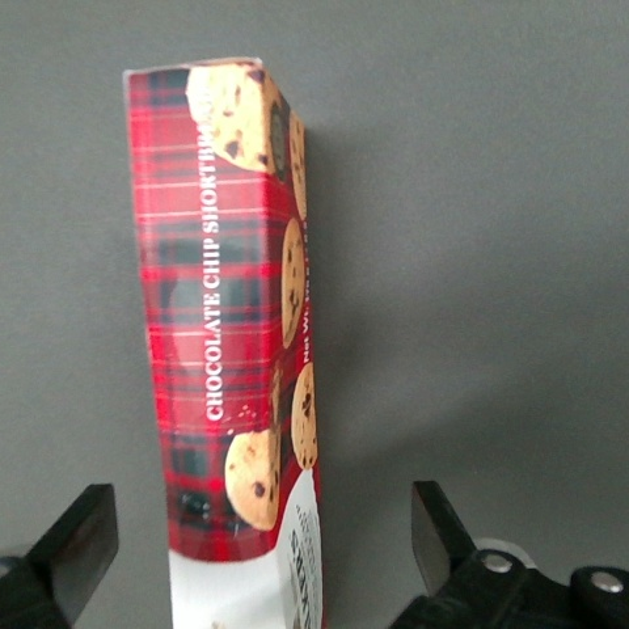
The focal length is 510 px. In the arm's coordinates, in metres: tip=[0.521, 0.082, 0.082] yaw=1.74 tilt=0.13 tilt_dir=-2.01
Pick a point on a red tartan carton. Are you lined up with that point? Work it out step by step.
Red tartan carton: pixel (216, 134)
Spot straight below the gripper: (259, 484)
Error right in the image ≈ -0.007 m
Error up in the image ≈ 0.106 m
Image right, in the arm's axes = (cos(yaw), sin(yaw)) = (cos(1.74), sin(1.74)) = (-0.168, 0.986)
Image up, in the arm's axes = (-sin(yaw), cos(yaw)) = (-0.986, -0.168)
Move = error right × image right + error up × image up = -0.007 × (-0.168, 0.986) + 0.106 × (-0.986, -0.168) = (-0.103, -0.025) m
Target = tip + move = (0.521, 0.082) + (-0.103, -0.025) = (0.418, 0.057) m
Length of the move = √((-0.103)² + (-0.025)²) = 0.106 m
Lined up (within 0.02 m)? 0.106 ≥ 0.02, so no
